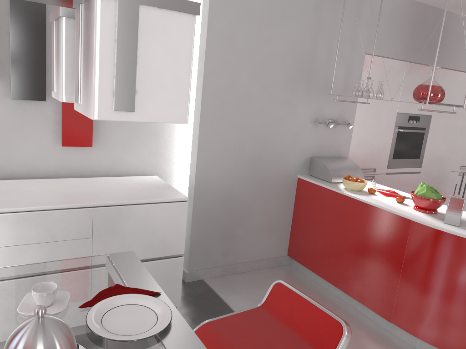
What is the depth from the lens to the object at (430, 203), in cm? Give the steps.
Edge pixels: (411, 194), (445, 200)
Physical span parallel to the image plane ~ 24.9 cm
Span in the image = sqrt((445 - 411)**2 + (200 - 194)**2) = 35 px
Focal length ~ 400 px
Distance = focal length * physical span / span in the image = 400 * 24.9 / 35 = 284.6 cm
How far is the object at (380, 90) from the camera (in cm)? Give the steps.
Edge pixels: (379, 81), (379, 99)
Physical span parallel to the image plane ~ 14.3 cm
Span in the image = 99 - 81 = 18 px
Distance = focal length * physical span / span in the image = 400 * 14.3 / 18 = 317.8 cm
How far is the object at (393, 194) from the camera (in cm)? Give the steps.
Edge pixels: (374, 188), (411, 198)
Physical span parallel to the image plane ~ 31.7 cm
Span in the image = sqrt((411 - 374)**2 + (198 - 188)**2) = 38 px
Distance = focal length * physical span / span in the image = 400 * 31.7 / 38 = 333.7 cm
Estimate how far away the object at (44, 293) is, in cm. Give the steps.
Edge pixels: (31, 292), (57, 292)
Physical span parallel to the image plane ~ 6.8 cm
Span in the image = 57 - 31 = 26 px
Distance = focal length * physical span / span in the image = 400 * 6.8 / 26 = 104.6 cm
